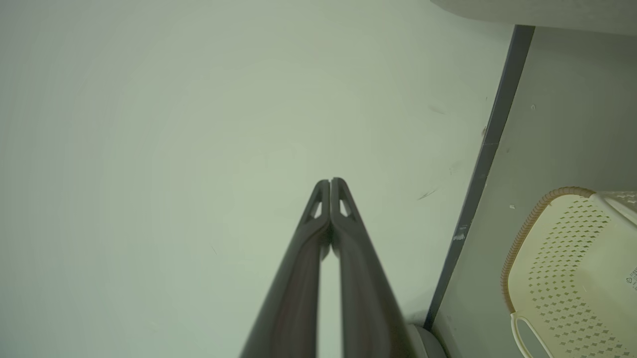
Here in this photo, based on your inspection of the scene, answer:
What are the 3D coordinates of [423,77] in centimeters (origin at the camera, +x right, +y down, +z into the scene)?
(21.6, -20.7, 50.5)

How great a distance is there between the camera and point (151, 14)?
389 mm

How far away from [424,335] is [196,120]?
124.9 cm

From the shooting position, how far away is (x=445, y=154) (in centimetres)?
62.3

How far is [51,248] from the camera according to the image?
653 millimetres

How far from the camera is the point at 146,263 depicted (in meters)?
0.73

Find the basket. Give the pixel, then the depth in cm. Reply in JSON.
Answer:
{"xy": [572, 269], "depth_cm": 42.4}

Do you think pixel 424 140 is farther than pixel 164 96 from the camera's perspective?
Yes

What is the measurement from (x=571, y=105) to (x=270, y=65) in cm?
54.8

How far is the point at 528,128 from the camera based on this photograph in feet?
1.69

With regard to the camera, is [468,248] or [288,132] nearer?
[288,132]

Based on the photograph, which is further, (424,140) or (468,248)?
(468,248)

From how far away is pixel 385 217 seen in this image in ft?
2.42

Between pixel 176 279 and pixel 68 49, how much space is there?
674 mm

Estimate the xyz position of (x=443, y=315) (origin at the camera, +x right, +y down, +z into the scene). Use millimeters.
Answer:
(537, 587, 1041)

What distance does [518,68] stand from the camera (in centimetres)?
50.1

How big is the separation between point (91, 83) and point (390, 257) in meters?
0.91

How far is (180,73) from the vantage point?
1.471 ft
